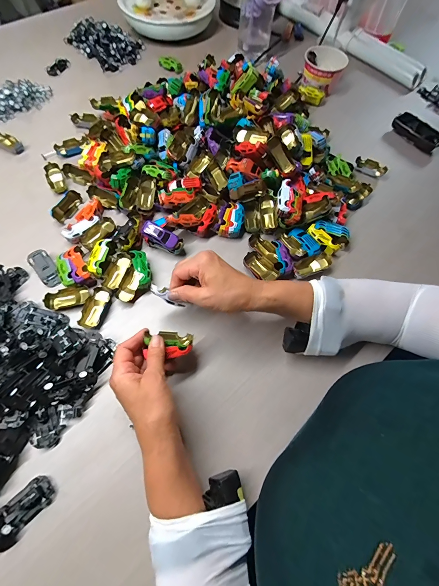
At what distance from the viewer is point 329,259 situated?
0.453m

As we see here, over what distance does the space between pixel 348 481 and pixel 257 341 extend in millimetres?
234

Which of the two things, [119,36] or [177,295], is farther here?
[119,36]

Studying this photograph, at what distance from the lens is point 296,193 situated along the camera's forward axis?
18.57 inches

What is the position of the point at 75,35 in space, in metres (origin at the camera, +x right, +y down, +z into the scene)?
(-0.367, -0.658, 0.701)

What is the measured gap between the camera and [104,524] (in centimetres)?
32.1

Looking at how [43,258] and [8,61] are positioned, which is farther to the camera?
[8,61]

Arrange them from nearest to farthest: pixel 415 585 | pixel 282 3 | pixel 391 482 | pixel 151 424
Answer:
pixel 415 585, pixel 391 482, pixel 151 424, pixel 282 3

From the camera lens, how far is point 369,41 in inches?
24.92

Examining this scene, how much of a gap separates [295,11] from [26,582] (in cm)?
125.0

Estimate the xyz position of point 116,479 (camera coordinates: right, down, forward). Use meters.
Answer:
(-0.126, 0.228, 0.336)

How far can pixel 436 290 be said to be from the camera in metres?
0.340

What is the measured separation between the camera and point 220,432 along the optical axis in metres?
0.361

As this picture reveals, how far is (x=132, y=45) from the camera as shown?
0.694m

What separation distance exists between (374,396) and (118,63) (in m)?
0.882

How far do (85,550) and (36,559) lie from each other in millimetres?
55

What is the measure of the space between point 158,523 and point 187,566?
44 millimetres

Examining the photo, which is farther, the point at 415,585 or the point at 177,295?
the point at 177,295

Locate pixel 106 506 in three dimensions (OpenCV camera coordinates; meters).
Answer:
(-0.135, 0.253, 0.327)

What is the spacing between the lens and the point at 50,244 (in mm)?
465

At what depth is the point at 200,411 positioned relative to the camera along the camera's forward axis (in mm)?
375

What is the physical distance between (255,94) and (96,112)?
33.8 cm

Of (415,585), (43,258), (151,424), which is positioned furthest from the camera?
(43,258)
